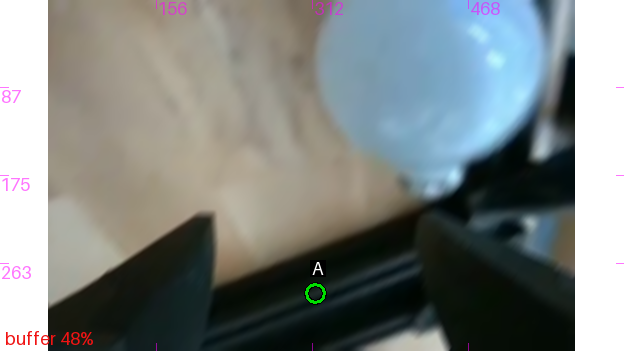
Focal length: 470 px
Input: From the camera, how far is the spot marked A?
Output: 214 millimetres
